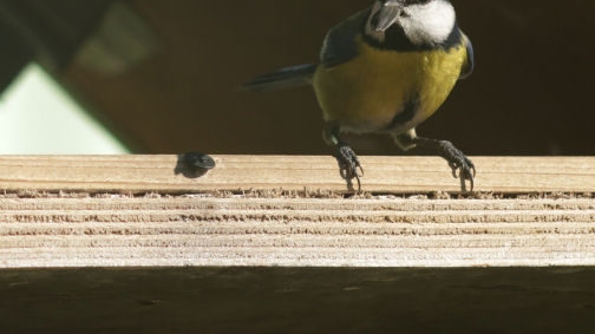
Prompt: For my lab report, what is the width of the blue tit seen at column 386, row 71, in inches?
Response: My estimate is 2.2in.

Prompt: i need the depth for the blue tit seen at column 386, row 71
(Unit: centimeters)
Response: 38.3cm from the camera.

